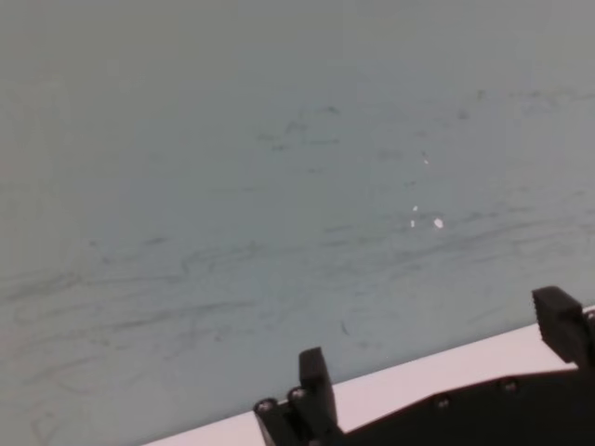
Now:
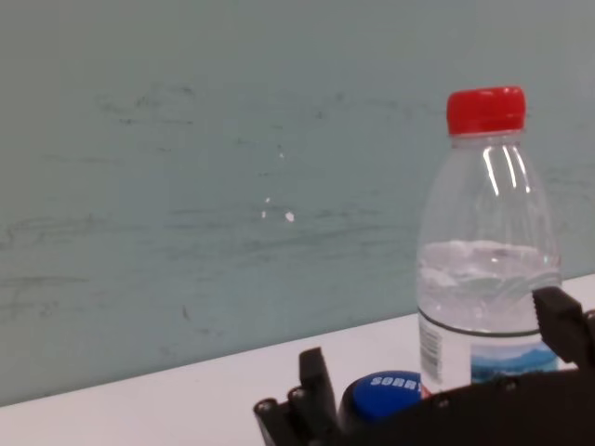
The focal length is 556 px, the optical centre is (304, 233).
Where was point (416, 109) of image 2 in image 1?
[561, 96]
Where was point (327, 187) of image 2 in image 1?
[474, 189]
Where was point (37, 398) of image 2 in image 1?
[217, 418]
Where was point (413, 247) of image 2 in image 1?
[568, 242]
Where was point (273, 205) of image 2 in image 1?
[421, 213]
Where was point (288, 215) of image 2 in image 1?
[437, 221]
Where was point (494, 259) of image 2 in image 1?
out of view
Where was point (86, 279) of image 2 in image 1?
[253, 302]
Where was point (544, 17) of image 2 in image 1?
out of view
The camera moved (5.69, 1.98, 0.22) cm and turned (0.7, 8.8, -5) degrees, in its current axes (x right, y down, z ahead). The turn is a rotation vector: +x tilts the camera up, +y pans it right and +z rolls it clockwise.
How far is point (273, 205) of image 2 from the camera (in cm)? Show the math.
Same point in image 1: (421, 213)
Lens distortion: small
With the camera's turn undone = (421, 213) rotated by (-0.7, -8.8, 5) degrees = (335, 227)
Shift in x = 335 − 273 = 62 px
Pixels from centre = 335 − 304 = 31 px
Depth = (focal length × move right − pixels from centre × move ahead) / shift = (556 × 5.69 − 31 × 0.22) / 62 = (3163.64 − 6.82) / 62 = 3156.82 / 62 = 50.9 cm
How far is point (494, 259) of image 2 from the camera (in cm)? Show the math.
Same point in image 1: out of view, so can't triangulate
Estimated depth ≈ 23.8 cm
